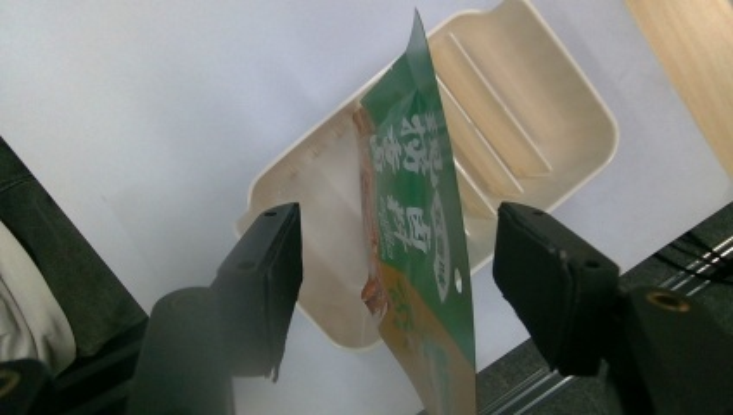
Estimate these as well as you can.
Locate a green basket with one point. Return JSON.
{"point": null}

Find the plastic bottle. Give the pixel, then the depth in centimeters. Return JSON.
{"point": null, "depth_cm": null}

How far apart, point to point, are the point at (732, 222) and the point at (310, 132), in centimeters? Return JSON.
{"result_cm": 137.0}

